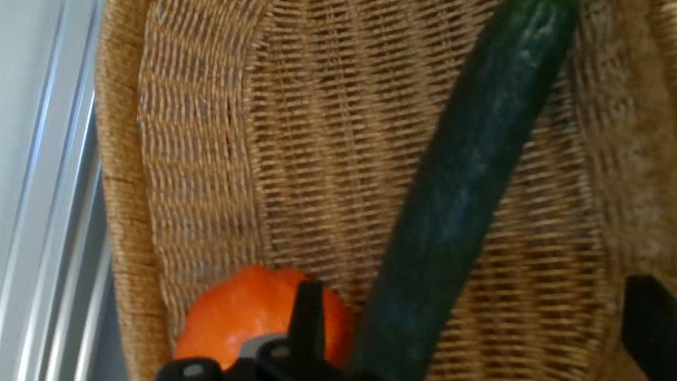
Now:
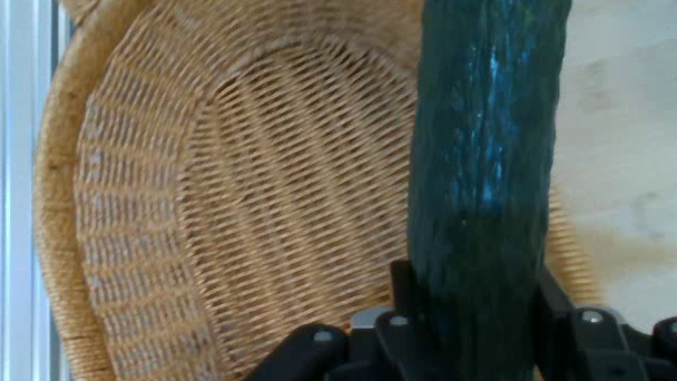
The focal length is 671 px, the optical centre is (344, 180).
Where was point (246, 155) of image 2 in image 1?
[334, 34]
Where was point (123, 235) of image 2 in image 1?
[184, 92]
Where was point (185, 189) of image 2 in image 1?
[258, 60]
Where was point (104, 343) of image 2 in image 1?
[146, 195]
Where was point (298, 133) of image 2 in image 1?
[398, 19]
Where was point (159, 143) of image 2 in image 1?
[241, 3]
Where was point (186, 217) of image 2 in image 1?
[253, 89]
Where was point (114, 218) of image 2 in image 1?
[178, 71]
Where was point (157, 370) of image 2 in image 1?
[194, 240]
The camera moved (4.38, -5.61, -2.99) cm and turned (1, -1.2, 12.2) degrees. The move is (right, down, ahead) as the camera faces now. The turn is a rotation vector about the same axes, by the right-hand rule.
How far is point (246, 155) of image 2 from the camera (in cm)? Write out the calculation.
Same point in image 1: (334, 34)
Lens distortion: small
Corrected for the turn = (334, 34) rotated by (-1, 1.2, -12.2) degrees = (319, 50)
Disparity in y = 50 − 155 = -105 px
Pixels from centre = 50 − 180 = -130 px
Depth = (focal length × move down − pixels from centre × move ahead) / disparity = (671 × (-5.61) − (-130) × (-2.99)) / (-105) = (-3764.31 − 388.7) / (-105) = -4153.01 / (-105) = 39.6 cm
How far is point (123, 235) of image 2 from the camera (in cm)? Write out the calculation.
Same point in image 1: (184, 92)
Lens distortion: small
Corrected for the turn = (184, 92) rotated by (-1, 1.2, -12.2) degrees = (185, 138)
Disparity in y = 138 − 235 = -97 px
Pixels from centre = 138 − 180 = -42 px
Depth = (focal length × move down − pixels from centre × move ahead) / disparity = (671 × (-5.61) − (-42) × (-2.99)) / (-97) = (-3764.31 − 125.58) / (-97) = -3889.89 / (-97) = 40.1 cm
